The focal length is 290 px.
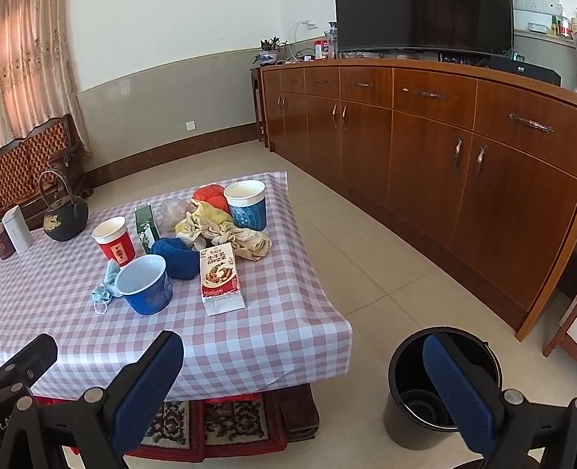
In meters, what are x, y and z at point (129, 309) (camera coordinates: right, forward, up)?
(-0.242, 0.380, -0.109)

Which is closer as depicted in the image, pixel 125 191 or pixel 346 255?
pixel 346 255

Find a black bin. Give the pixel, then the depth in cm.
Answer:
[412,380], 60.4 cm

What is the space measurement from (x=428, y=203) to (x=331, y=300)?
0.510m

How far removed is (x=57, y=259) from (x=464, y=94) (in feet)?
3.939

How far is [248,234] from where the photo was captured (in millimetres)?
450

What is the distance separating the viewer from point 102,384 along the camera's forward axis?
1.042ft

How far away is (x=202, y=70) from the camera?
7.716 ft

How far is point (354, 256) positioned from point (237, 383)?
0.880 m

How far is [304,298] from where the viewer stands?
373 mm

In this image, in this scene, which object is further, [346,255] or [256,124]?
[256,124]

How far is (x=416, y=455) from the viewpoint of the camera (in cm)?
48.5

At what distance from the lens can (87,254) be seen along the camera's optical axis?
53.1 centimetres

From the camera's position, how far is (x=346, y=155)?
1422 millimetres

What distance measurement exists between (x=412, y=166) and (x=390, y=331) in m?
0.615

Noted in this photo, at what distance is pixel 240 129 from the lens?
281.0cm

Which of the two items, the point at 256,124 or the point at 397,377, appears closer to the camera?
the point at 397,377

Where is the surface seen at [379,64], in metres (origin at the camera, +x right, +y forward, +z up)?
(0.352, 0.964, 0.683)

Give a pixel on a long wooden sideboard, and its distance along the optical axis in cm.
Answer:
[464,142], 75.1 cm
